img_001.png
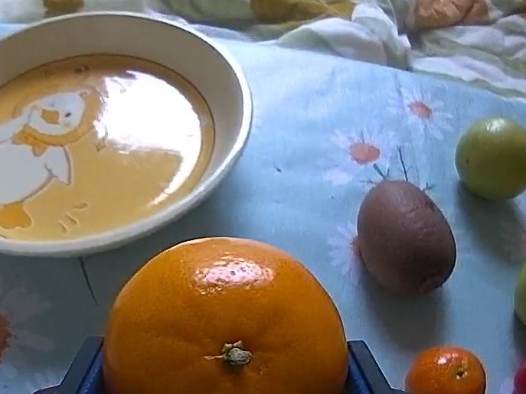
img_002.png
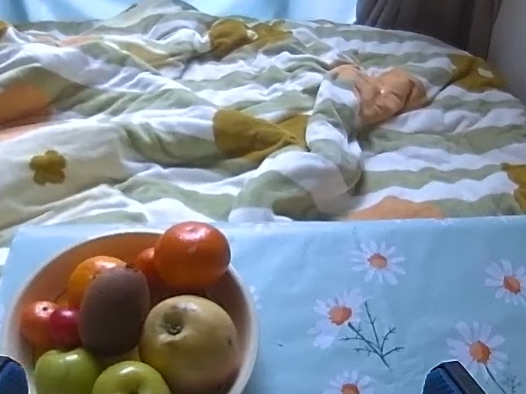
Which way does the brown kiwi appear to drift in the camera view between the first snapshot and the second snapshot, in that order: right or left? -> left
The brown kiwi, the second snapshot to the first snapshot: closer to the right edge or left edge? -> right edge
